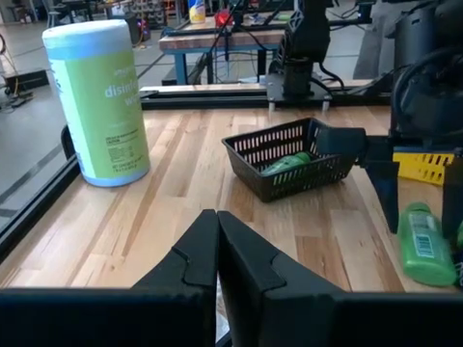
[INFO] width of the green bottle at (x=428, y=265) in scene (cm): 4.2
[INFO] the black basket at (x=258, y=147) / the green bottle at (x=428, y=265) distance (cm): 24.9
